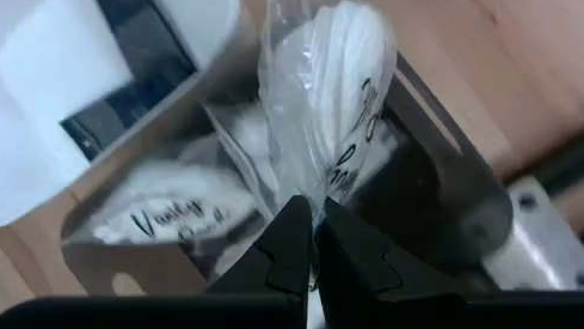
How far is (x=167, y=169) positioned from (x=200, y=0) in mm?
122

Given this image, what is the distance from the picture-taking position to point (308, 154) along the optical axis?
0.103 m

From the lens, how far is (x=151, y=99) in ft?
0.767

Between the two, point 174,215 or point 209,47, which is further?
point 209,47

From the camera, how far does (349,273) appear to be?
0.234ft

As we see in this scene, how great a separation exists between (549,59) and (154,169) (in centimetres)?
23.3

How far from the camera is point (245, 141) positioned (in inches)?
8.25

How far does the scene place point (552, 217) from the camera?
218 millimetres

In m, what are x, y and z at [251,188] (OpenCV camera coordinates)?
(-0.023, 0.013, 0.215)

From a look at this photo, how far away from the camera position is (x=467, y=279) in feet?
0.637

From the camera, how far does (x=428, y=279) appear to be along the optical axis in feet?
0.206

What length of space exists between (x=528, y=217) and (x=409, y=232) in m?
0.065

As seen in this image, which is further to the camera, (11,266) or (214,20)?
(11,266)

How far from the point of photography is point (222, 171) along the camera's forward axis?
20.5cm

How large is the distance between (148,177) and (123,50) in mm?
103

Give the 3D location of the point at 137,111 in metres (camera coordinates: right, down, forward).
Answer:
(-0.096, -0.033, 0.238)

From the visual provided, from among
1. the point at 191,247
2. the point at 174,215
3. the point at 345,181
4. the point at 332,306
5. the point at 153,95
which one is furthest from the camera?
the point at 191,247

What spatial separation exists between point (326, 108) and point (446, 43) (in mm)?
168

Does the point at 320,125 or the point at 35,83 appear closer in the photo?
the point at 320,125

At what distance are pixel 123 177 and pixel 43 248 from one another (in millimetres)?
159

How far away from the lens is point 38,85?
0.274 m

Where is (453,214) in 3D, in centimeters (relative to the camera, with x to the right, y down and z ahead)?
(9.4, 2.9, 23.1)

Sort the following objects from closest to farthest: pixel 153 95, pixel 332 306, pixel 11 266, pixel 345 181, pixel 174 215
1. pixel 332 306
2. pixel 345 181
3. pixel 174 215
4. pixel 153 95
5. pixel 11 266
